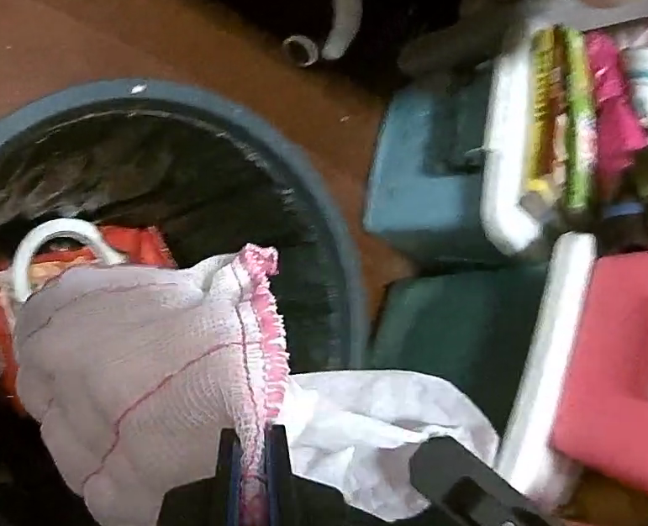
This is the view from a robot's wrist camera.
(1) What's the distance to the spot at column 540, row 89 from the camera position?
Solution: I'd estimate 568 mm.
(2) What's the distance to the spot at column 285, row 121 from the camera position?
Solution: I'd estimate 681 mm.
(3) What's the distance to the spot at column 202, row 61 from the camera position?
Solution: I'd estimate 601 mm.
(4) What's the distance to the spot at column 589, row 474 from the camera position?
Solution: I'd estimate 493 mm.
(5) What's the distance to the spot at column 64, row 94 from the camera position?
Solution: I'd estimate 212 mm.
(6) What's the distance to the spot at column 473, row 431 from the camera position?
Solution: I'd estimate 169 mm.
